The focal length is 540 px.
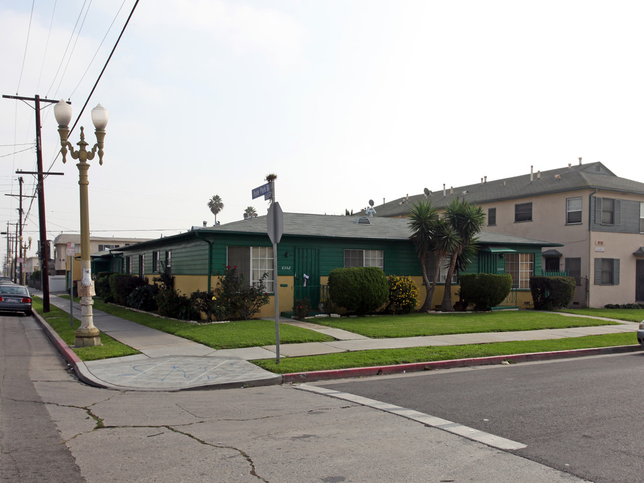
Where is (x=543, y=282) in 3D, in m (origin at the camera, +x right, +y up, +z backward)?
(9.41, -1.73, -22.98)

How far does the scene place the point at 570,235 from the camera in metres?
27.4

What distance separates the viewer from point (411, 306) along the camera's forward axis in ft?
66.7

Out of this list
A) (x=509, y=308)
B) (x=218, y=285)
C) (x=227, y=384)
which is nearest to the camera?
(x=227, y=384)

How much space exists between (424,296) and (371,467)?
17.6 m

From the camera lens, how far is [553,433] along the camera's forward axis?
606cm

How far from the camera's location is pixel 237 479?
15.4ft

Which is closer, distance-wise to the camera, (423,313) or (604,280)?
(423,313)

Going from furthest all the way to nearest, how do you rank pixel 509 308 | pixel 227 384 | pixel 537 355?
pixel 509 308, pixel 537 355, pixel 227 384

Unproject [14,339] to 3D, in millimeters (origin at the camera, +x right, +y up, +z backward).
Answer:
(-8864, -2835, -15590)

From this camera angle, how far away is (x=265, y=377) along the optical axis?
9.33 meters

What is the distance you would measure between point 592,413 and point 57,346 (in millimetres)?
12413

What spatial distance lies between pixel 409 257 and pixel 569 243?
34.6 feet

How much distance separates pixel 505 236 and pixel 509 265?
1.81 metres

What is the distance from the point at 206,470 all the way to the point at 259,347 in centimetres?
740

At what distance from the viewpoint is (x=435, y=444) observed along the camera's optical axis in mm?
5689

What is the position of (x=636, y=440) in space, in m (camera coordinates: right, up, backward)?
(3.38, -2.14, -5.82)

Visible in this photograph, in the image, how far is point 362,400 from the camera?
25.5ft

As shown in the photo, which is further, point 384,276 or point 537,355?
point 384,276

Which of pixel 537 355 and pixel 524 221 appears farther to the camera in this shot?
pixel 524 221

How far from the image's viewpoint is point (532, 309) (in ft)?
77.2

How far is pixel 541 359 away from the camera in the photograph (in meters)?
12.1

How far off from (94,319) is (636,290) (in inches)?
1026
